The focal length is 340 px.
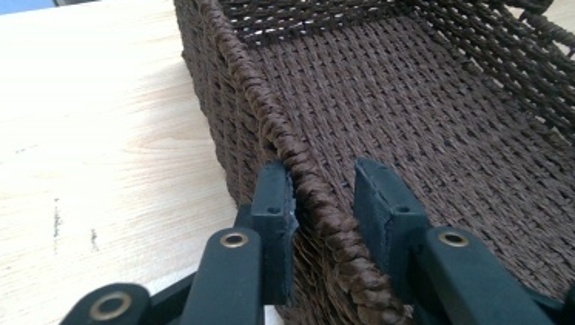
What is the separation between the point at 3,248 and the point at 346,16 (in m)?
0.320

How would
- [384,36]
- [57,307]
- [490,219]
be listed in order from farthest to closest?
[384,36], [490,219], [57,307]

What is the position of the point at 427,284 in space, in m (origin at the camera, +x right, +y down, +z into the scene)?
(0.029, 0.025, 0.067)

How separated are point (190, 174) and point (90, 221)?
0.068 m

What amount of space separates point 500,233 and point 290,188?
6.70 inches

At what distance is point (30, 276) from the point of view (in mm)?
187

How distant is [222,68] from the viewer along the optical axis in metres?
0.163

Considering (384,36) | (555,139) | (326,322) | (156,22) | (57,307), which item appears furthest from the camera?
(156,22)

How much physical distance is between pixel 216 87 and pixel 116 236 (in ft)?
0.364

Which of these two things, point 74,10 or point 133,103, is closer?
point 133,103

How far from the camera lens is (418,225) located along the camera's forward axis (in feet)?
0.243

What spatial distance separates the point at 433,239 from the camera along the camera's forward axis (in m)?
0.069

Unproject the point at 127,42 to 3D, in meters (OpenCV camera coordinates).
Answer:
(-0.159, -0.120, 0.334)

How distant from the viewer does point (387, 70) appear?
289 millimetres

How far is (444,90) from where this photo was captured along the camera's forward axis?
0.274 m

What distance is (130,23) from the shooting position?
355mm

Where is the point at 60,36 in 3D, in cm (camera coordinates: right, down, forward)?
(-22.6, -12.6, 33.5)

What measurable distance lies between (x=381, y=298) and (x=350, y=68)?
253mm

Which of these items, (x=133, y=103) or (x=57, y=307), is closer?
(x=57, y=307)

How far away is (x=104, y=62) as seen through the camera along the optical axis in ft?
1.021

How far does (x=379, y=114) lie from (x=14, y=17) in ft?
1.268

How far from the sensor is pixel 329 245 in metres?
0.079

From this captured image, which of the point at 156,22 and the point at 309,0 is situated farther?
the point at 156,22
